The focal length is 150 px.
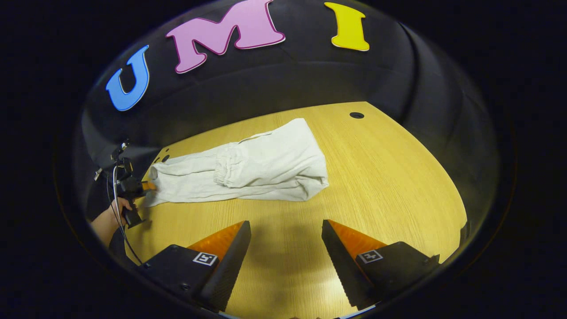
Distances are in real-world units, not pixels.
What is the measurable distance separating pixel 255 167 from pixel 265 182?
4.7 centimetres

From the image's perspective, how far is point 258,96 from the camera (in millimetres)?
461

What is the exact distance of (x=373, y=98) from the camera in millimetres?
488

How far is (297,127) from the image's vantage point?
1.202 feet

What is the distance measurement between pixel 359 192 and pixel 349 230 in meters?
0.165

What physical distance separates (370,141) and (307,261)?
0.364 meters

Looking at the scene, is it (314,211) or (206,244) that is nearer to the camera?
(206,244)

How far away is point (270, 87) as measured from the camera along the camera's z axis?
1.433 ft

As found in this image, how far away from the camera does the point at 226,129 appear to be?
1.763 ft

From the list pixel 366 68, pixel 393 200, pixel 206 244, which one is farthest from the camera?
pixel 366 68

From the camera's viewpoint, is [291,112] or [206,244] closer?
[206,244]

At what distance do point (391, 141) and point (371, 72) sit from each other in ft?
1.147

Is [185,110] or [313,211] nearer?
[313,211]

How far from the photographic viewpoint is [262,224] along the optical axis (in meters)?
0.245

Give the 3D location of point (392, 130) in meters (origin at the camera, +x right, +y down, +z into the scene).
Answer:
(0.361, -0.125, 0.358)

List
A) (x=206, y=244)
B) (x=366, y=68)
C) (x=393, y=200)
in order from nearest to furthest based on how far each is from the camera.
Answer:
(x=206, y=244) < (x=393, y=200) < (x=366, y=68)

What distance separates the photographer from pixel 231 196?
29.9 cm

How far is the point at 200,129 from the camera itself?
0.543 metres

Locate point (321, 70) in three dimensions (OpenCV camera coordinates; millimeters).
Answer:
(130, -368, 386)

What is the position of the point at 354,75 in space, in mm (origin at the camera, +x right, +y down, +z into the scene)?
(270, -386, 397)

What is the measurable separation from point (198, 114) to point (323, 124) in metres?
0.491

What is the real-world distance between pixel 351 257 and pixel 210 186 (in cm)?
35.2

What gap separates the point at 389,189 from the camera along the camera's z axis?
0.770 feet
